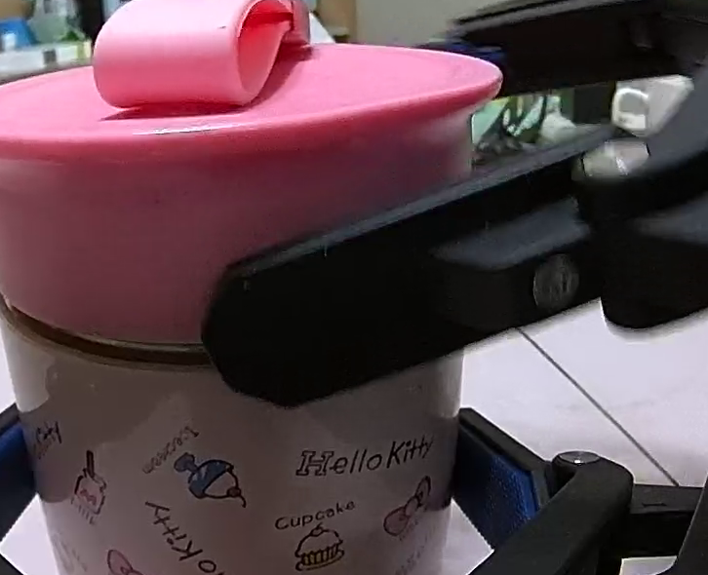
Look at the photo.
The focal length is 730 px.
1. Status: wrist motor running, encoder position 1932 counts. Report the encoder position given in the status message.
The encoder position is 1932 counts.
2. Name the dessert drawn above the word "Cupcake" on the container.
The cupcake drawing is actually below the word "Cupcake", not above it.
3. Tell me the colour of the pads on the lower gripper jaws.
The pads on the lower gripper jaws are blue.
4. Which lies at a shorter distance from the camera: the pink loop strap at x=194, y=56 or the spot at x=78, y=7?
pink loop strap at x=194, y=56
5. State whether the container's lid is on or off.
On and closed
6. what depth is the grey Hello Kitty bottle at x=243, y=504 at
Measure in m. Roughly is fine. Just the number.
0.10
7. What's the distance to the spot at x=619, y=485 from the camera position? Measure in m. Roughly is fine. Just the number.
0.09
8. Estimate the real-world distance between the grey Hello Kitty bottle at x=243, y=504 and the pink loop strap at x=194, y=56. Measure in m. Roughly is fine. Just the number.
0.06
